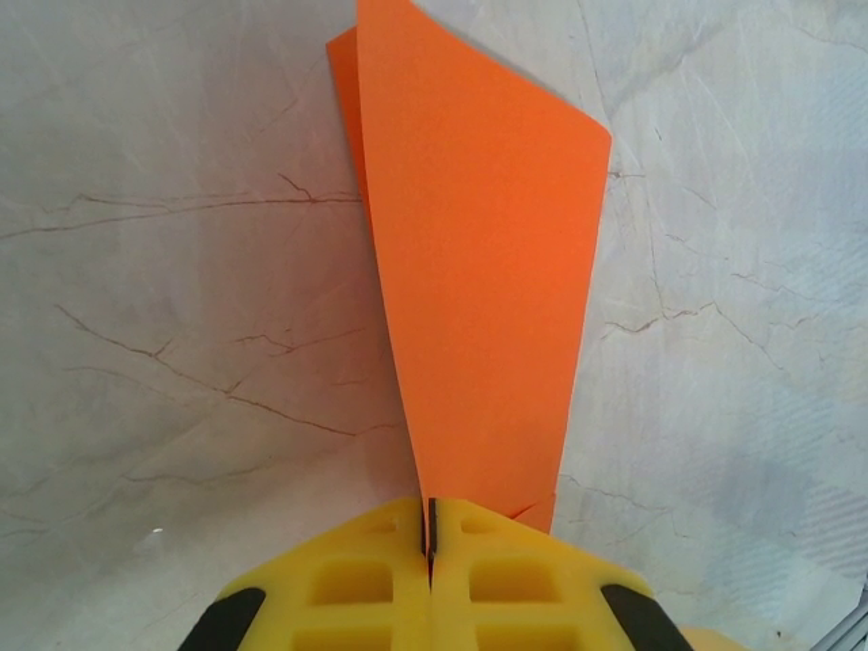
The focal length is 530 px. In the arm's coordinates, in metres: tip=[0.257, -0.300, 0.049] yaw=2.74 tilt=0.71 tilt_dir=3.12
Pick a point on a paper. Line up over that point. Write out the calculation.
Paper: pixel (482, 273)
Going straight down, the gripper lands at: (339, 464)
Error right in the picture ≈ 0.040 m
Error up in the picture ≈ 0.040 m
Picture right, in the arm's axes = (cos(yaw), sin(yaw)) = (cos(2.74), sin(2.74)) = (-0.920, 0.391)
Picture up, in the arm's axes = (-sin(yaw), cos(yaw)) = (-0.391, -0.920)
Move = error right × picture right + error up × picture up = 0.040 × (-0.920, 0.391) + 0.040 × (-0.391, -0.920) = (-0.052, -0.021) m
Target = tip + move = (0.257, -0.300) + (-0.052, -0.021) = (0.205, -0.321) m
Length of the move = √((-0.052)² + (-0.021)²) = 0.056 m
Lined up before moving (within 0.02 m)? 0.056 ≥ 0.02, so no
